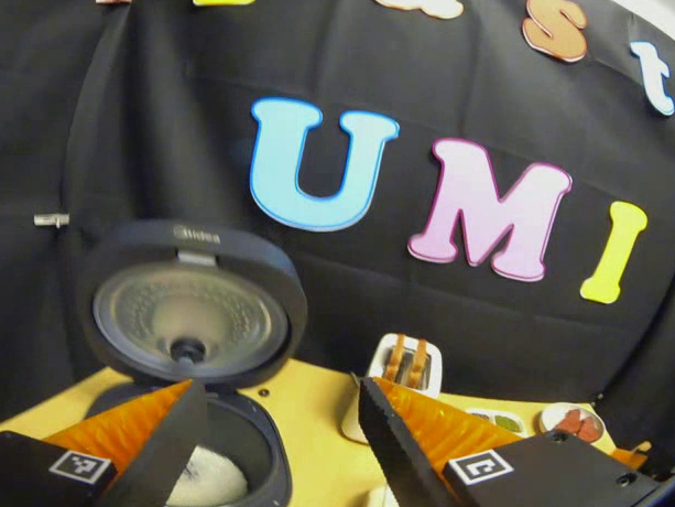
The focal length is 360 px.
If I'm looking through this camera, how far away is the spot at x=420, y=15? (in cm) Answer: ~63.8 centimetres.
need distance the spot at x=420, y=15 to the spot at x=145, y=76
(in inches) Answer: ~27.8 inches.
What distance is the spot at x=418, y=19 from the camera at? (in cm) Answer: ~64.0 centimetres.
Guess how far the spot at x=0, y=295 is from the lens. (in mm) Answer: ~565 millimetres.
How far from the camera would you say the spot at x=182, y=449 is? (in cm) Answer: ~10.6 centimetres.
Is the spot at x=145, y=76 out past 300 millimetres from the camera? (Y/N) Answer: Y.
